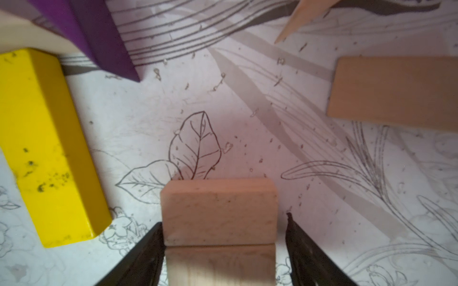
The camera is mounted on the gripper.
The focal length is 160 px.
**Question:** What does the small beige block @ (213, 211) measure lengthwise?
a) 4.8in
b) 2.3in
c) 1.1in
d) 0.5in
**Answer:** b

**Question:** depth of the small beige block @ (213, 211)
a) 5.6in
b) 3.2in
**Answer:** b

